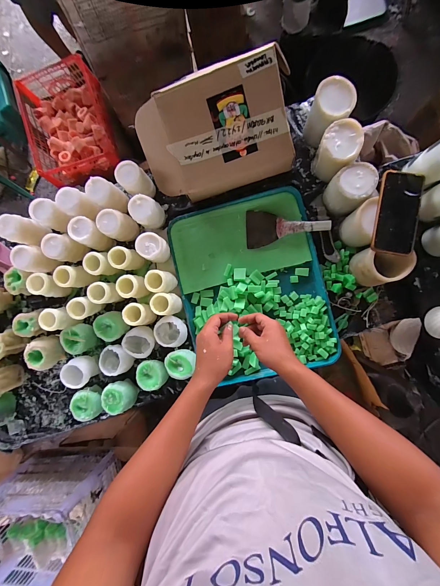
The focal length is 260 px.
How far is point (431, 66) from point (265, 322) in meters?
1.62

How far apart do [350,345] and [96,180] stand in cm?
111.0

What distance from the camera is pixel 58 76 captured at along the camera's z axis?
1090 mm

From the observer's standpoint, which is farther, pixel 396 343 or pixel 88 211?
pixel 396 343

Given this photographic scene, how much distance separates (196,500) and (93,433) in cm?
102.0

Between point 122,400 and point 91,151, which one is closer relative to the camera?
point 122,400

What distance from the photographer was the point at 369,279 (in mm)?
546

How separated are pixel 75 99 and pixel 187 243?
1022 millimetres

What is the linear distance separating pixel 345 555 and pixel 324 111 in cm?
67.0

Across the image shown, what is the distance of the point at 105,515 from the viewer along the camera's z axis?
326 millimetres

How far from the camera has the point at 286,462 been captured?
31.9 centimetres

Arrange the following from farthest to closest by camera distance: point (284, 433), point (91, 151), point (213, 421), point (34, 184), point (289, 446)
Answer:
point (34, 184) > point (91, 151) > point (213, 421) > point (284, 433) > point (289, 446)

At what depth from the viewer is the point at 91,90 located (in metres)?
1.07

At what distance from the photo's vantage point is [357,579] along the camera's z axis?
19.5 cm

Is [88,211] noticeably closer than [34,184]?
Yes

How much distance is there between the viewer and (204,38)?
1.08 metres

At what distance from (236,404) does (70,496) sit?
2.149 feet

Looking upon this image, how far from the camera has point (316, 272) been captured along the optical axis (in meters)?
0.62

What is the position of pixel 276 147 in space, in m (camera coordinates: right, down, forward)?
(0.125, -0.318, 0.566)

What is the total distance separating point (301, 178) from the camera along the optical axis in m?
0.63

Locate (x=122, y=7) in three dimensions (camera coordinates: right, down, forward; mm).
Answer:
(-296, -864, 781)

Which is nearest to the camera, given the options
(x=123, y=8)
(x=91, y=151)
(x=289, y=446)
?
(x=289, y=446)

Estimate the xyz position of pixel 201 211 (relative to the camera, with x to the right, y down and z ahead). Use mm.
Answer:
(-48, -209, 659)
